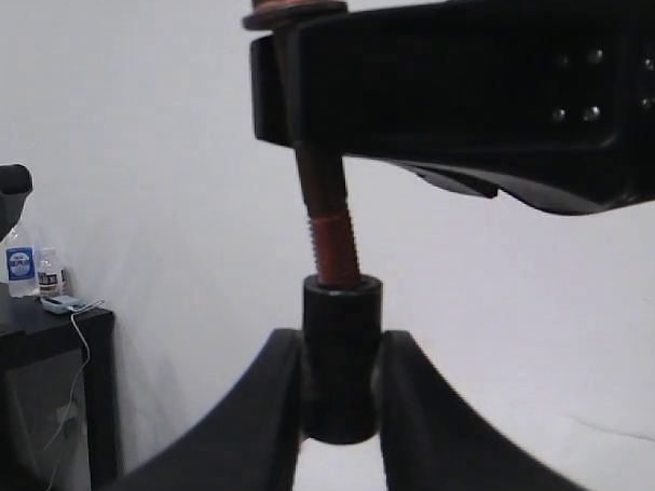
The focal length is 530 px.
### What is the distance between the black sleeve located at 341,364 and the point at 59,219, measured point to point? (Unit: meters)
Straight line: 1.575 m.

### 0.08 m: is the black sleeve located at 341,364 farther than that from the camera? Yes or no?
Yes

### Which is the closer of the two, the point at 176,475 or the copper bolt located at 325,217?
Looks like the point at 176,475.

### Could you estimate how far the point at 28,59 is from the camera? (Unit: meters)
1.421 m.

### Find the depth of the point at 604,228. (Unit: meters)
Depth: 0.635 m.

